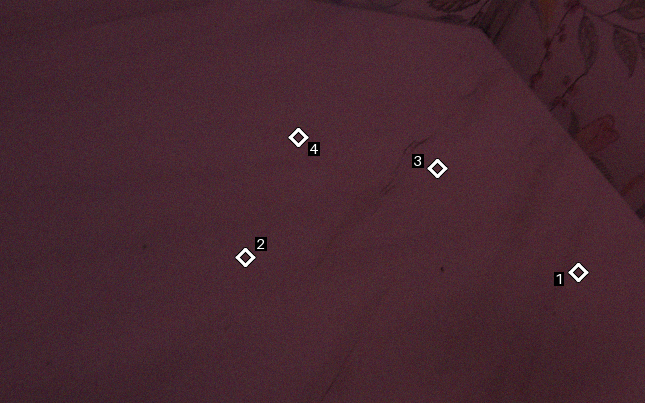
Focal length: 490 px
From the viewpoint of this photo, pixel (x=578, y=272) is 0.44 metres away.
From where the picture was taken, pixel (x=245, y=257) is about 0.34 metres away.
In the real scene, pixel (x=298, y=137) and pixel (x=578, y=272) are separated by 0.29 metres, point to point.
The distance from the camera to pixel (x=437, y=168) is 0.47 metres.
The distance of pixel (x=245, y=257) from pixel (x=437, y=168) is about 0.22 metres.
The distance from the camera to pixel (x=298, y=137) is 0.44 metres.
